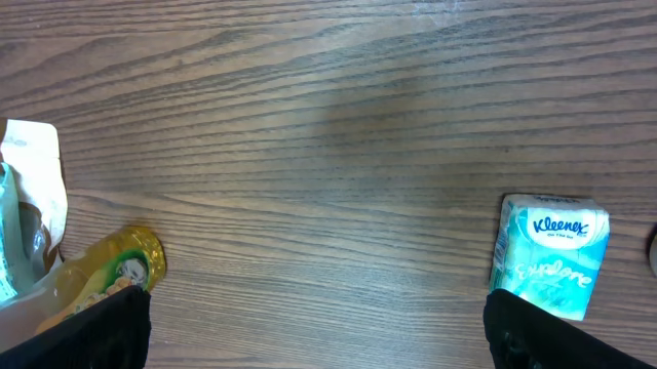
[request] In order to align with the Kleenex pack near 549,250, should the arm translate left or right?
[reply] right
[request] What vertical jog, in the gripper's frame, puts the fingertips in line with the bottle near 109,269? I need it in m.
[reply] down by 0.086m
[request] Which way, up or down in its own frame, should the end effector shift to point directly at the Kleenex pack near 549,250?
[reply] down
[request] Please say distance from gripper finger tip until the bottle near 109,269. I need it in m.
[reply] 0.216m
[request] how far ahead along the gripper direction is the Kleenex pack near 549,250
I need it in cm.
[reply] 8.6cm
